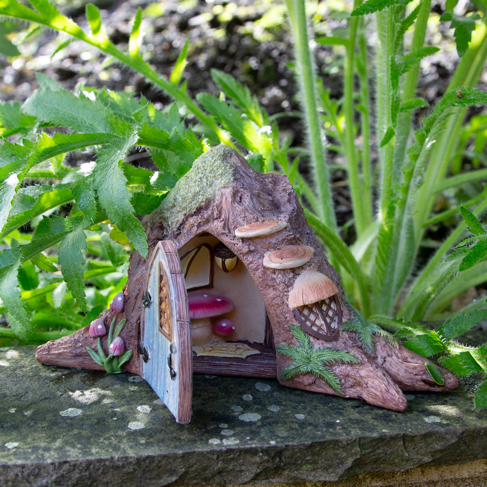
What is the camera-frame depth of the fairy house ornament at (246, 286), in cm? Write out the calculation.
Edges: (192, 164), (458, 387)
Real span parallel to the image plane ≈ 18.0 cm
Span in the image = √((458 − 192)² + (387 − 164)²) = 347 px
Focal length ≈ 1160 px
Distance from the camera = focal length × real span ÷ span in the image = 1160 × 18.0 ÷ 347 = 60.2 cm
